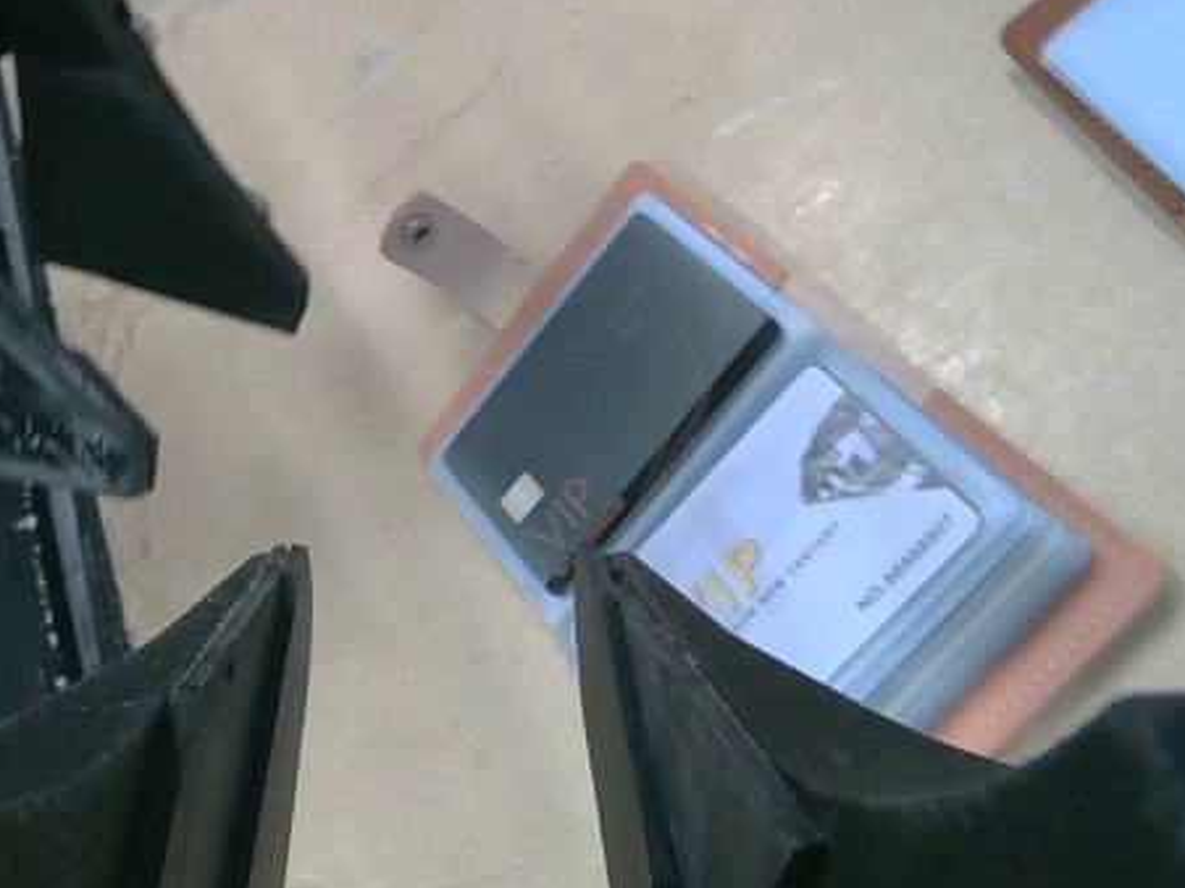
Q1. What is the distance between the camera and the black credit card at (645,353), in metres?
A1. About 0.281m

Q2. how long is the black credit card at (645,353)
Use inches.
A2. About 3.3in

